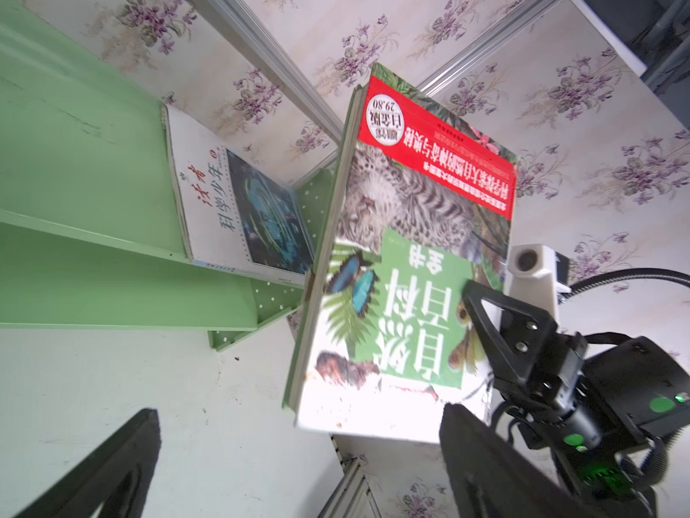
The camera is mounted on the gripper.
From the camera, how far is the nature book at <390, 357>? About 8.9 in from the camera.
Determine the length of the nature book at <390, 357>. Around 10.4 in, longest side.
